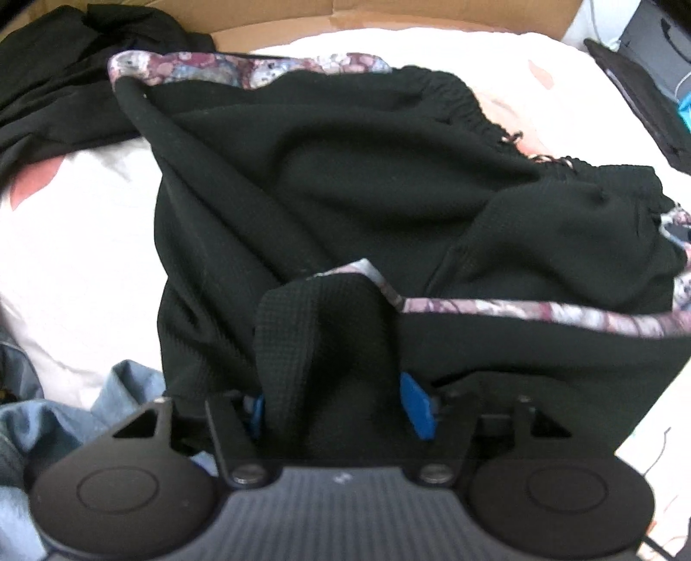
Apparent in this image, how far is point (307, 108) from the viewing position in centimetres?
15.5

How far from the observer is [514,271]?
5.61 inches

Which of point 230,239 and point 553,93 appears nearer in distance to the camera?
point 230,239

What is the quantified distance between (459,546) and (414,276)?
13.0cm

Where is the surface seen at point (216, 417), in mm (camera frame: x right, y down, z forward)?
(-34, 31, 77)

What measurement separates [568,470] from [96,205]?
0.927 ft

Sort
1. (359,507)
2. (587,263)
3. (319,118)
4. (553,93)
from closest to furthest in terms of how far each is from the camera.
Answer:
(359,507) → (587,263) → (319,118) → (553,93)

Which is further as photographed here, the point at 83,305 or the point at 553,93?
the point at 553,93

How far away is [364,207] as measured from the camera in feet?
0.521

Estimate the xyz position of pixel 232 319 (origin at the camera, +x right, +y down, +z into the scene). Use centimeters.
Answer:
(-5.0, 0.8, 13.7)

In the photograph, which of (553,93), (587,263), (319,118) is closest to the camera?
(587,263)

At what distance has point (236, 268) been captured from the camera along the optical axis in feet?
0.450

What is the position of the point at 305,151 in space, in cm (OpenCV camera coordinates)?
(-2.1, -8.2, 16.1)

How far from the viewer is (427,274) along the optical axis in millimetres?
155

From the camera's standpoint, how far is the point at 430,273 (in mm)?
155

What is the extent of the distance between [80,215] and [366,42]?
329 millimetres

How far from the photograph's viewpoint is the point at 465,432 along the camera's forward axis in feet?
0.234

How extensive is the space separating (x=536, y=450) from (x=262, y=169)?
17.1cm

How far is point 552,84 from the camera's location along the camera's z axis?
283 mm

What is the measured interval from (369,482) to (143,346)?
15.4 centimetres

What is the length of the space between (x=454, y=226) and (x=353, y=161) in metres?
0.064

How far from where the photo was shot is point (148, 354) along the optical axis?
152mm
